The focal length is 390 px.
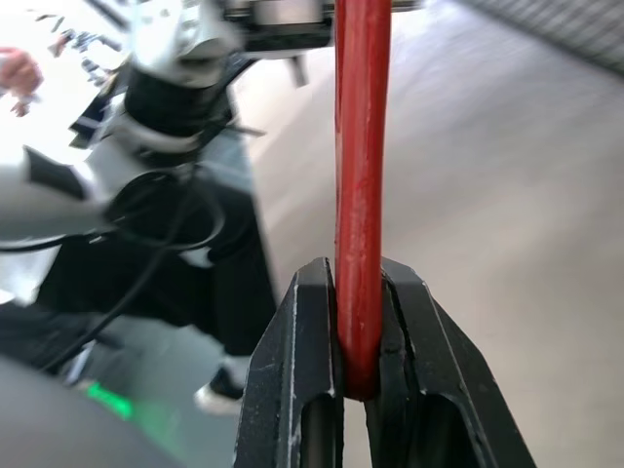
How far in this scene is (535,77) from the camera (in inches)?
8.35

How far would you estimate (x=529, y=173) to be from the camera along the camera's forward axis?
0.191m

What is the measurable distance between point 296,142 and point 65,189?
0.635 feet

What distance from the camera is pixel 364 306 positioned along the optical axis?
0.062m

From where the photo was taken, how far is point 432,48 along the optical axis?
284 millimetres

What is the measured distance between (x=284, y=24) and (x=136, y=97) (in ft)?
0.519

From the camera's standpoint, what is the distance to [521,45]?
22.8 cm

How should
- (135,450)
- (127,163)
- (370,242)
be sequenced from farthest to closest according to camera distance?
(127,163)
(135,450)
(370,242)

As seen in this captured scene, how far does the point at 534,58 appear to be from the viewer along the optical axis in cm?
21.8

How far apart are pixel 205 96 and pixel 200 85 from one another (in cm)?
1.1

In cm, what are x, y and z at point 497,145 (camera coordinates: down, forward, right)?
(-4.7, 21.1, 10.3)

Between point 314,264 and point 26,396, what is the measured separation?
0.580 feet

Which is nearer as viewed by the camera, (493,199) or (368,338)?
(368,338)

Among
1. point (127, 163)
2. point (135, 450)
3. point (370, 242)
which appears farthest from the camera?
point (127, 163)

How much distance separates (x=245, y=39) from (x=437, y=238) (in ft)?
0.453

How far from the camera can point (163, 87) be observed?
24.8cm

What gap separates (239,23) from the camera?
0.470ft

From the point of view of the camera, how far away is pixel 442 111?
25.0 cm

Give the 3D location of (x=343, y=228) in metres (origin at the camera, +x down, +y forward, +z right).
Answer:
(0.000, 0.062, 0.005)

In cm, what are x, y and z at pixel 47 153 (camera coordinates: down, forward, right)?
(-5.5, 26.7, -18.5)

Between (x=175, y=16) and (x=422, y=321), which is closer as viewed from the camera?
(x=422, y=321)

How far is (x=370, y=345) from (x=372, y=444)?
1.8 cm
